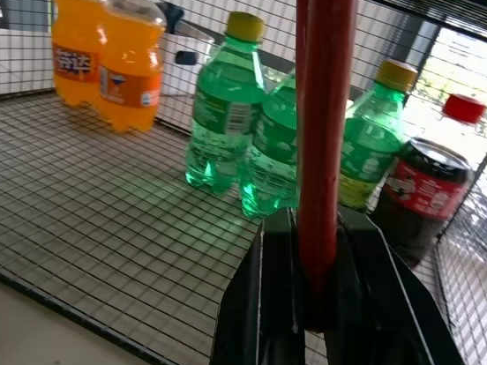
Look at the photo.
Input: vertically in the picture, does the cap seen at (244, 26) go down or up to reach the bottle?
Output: Down
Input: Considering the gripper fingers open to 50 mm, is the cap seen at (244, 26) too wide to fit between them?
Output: No
